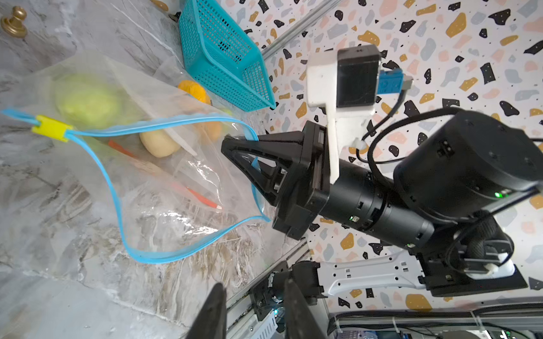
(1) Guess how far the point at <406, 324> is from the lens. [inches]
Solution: 26.6 in
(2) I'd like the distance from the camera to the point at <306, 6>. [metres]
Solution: 0.800 m
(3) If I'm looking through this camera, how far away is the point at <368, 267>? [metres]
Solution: 0.468 m
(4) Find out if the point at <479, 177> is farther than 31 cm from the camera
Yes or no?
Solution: no
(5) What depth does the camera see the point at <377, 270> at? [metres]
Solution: 0.459 m
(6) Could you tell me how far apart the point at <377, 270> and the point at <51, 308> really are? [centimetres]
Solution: 52.1 cm
